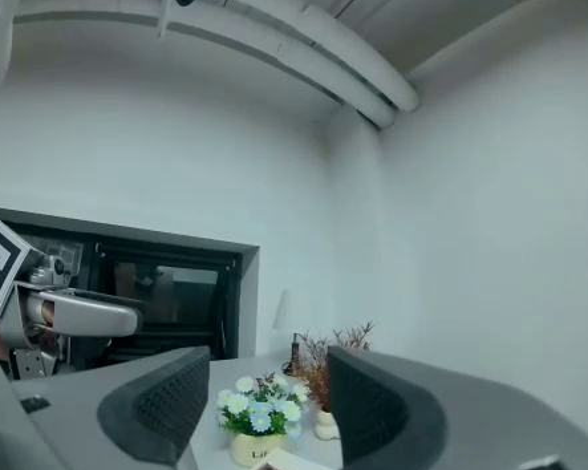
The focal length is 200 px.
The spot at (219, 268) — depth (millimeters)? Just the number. 1233
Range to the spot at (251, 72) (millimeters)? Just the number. 1185
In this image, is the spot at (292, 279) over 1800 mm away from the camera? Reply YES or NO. NO
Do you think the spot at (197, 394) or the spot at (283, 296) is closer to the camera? spot at (197, 394)
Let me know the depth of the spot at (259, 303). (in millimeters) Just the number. 1027
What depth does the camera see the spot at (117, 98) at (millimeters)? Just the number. 781
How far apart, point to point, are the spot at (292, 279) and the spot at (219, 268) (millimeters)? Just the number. 484
